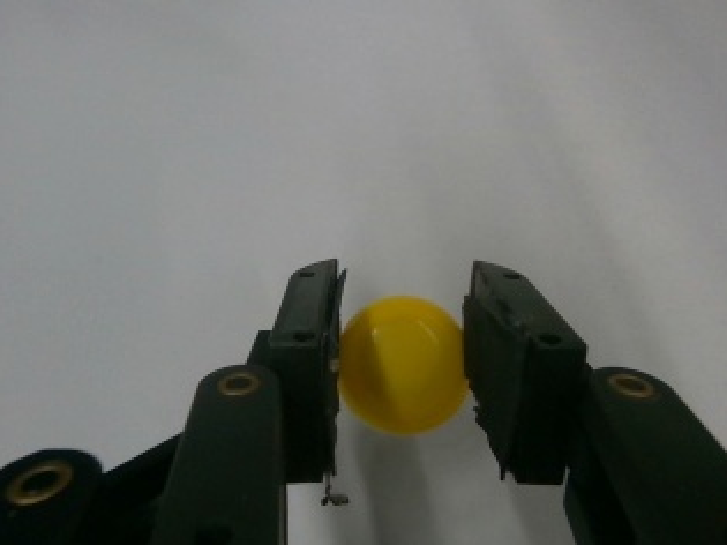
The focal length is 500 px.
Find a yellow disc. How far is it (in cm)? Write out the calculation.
Pixel: (400, 372)
Endpoints: (402, 296), (402, 432)
Apparent size = 432 - 296 = 136 px
Real size ≈ 2.3 cm
Distance = focal length * real size / apparent size = 500 * 2.3 / 136 = 8.5 cm
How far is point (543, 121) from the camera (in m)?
0.17
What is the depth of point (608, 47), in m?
0.19
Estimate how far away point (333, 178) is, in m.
0.16
